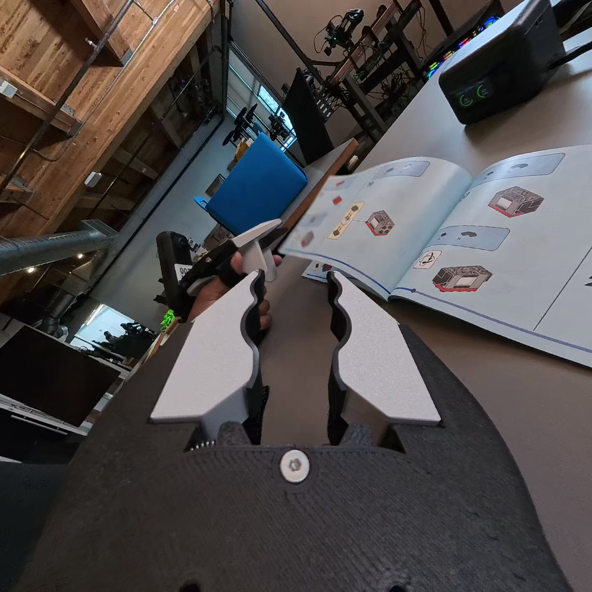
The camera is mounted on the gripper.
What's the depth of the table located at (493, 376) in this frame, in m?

Depth: 0.119 metres.

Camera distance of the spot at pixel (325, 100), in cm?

Somewhere near 222.3 centimetres.

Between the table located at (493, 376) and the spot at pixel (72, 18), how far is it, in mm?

Around 4865 millimetres.

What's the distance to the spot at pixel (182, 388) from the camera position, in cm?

The depth is 6.9 centimetres.

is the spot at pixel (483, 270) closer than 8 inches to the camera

yes

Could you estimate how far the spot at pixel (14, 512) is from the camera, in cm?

The depth is 20.0 centimetres.

